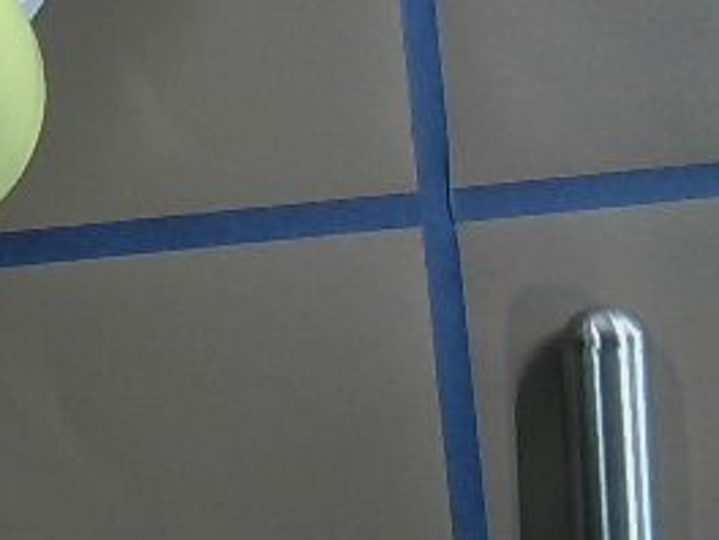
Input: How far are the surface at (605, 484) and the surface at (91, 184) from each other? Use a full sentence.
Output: distance from the surface at (605, 484) to the surface at (91, 184) is roughly 17 cm
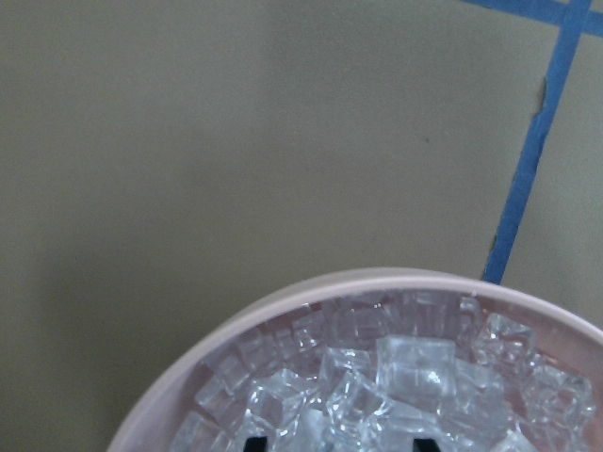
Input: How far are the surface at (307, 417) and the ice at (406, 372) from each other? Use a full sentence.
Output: distance from the surface at (307, 417) to the ice at (406, 372) is roughly 5 cm
